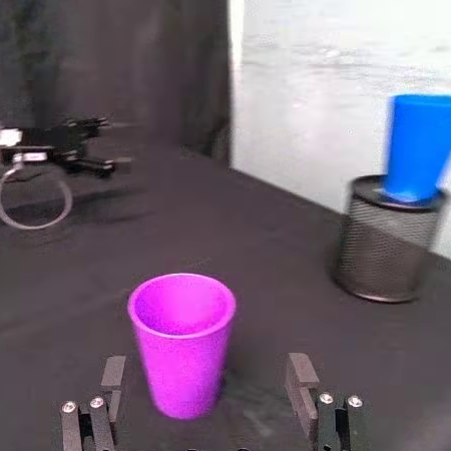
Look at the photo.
Operator: Along whichever side is longest, how long is the purple cup in m?
Robot: 0.095 m
Operator: Set the gripper width for the purple cup: how wide is it in m?
Robot: 0.056 m
Operator: the depth at the purple cup in m?
Robot: 0.212 m
